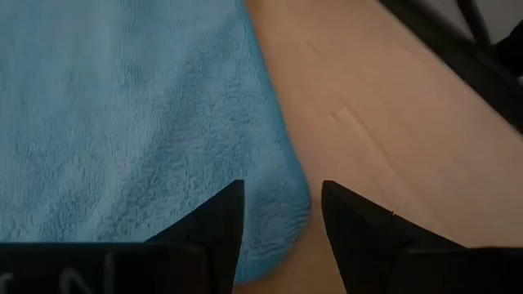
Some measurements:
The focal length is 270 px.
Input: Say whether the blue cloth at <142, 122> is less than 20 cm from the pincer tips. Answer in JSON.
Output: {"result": true}
